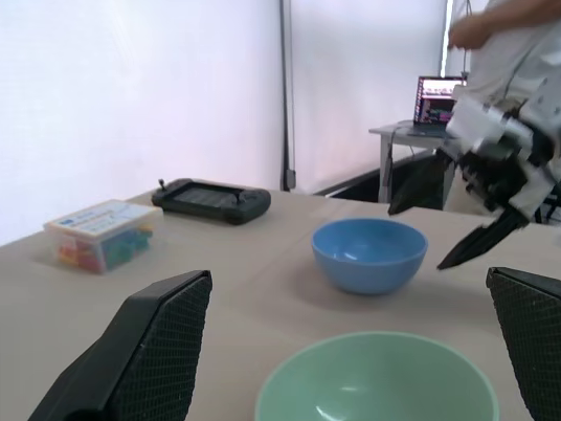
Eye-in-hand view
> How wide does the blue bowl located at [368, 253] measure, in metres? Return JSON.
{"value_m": 0.115}
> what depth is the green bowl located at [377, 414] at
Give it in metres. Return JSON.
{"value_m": 0.292}
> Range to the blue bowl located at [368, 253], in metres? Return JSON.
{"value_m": 0.523}
